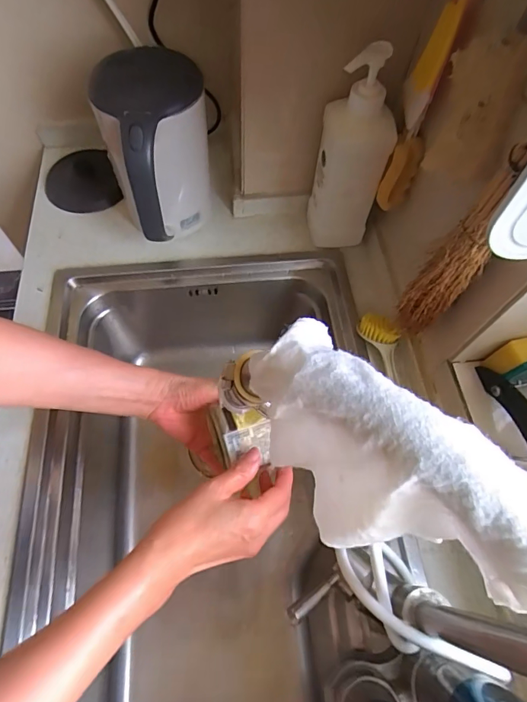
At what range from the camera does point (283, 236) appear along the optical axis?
671mm

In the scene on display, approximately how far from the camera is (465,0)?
37.9cm

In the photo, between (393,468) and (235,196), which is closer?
(393,468)

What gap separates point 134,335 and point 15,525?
31.6 centimetres

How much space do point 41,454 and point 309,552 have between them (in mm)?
423

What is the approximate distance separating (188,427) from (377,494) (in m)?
0.331

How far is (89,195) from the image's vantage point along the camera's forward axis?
2.164 feet

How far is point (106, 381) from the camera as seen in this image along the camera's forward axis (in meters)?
0.429

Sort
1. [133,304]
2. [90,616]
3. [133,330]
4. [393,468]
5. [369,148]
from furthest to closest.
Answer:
[133,330]
[133,304]
[369,148]
[90,616]
[393,468]

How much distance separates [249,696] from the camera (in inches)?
23.08

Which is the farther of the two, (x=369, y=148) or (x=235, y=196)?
(x=235, y=196)

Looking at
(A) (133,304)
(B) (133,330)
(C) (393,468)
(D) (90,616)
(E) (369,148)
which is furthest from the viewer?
(B) (133,330)

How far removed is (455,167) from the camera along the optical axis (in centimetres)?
38.7

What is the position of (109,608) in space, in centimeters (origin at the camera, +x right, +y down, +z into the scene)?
(-10.8, 17.8, 31.1)

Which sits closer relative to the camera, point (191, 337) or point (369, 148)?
point (369, 148)

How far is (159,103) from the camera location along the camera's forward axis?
0.450 m

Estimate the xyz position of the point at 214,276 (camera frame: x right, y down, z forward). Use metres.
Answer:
(-0.074, -0.115, 0.637)

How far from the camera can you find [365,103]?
0.464 m

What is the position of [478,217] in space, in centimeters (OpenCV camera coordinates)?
(17.6, -11.1, 34.3)

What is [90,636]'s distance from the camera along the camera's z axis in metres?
0.300

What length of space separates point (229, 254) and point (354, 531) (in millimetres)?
521

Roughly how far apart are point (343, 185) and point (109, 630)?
1.759ft

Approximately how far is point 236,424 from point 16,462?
0.283 m
